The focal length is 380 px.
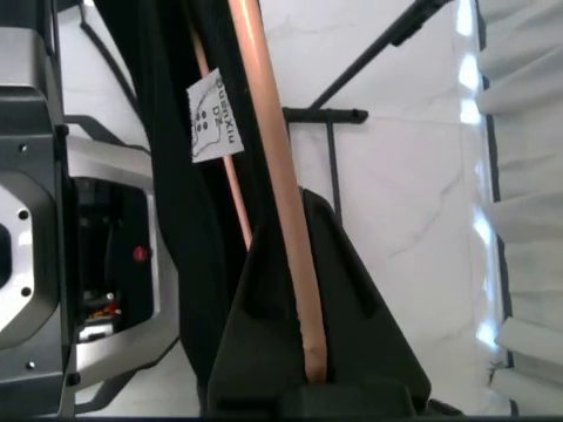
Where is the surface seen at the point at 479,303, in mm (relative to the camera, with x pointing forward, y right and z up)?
(1290, 654, -306)

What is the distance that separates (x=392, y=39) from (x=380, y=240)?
638 mm

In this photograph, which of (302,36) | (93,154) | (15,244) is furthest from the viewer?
(302,36)

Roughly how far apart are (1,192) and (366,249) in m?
1.034

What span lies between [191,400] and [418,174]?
0.972 meters

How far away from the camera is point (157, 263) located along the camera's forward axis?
0.758 metres

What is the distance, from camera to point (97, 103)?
97.1 centimetres

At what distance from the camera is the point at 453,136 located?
134.3 centimetres

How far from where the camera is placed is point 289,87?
1176 millimetres

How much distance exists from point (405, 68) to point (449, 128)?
0.258m

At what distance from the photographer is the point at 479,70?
1.390m

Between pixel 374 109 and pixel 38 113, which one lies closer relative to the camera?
pixel 38 113

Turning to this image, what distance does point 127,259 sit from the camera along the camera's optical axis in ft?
2.448

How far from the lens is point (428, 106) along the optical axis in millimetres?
1329

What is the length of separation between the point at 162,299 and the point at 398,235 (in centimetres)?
77.9

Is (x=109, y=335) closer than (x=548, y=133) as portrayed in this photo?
Yes

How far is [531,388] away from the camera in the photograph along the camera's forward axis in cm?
113.2

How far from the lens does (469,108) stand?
1375mm

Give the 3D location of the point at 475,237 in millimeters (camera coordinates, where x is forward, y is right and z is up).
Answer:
(1319, 655, -89)

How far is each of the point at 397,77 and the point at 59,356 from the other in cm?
129.1

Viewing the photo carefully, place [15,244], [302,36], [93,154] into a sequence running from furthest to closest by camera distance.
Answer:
1. [302,36]
2. [93,154]
3. [15,244]

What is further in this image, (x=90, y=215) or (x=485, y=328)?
(x=485, y=328)

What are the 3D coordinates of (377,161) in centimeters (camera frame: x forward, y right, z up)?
(123.9, 30.4, 16.0)
